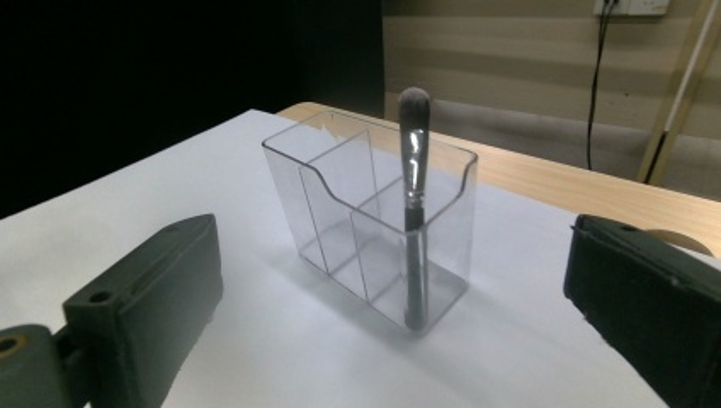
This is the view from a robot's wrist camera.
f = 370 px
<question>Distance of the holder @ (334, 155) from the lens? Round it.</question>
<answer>0.23 m, roughly.</answer>
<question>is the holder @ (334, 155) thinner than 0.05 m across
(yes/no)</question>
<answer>no</answer>
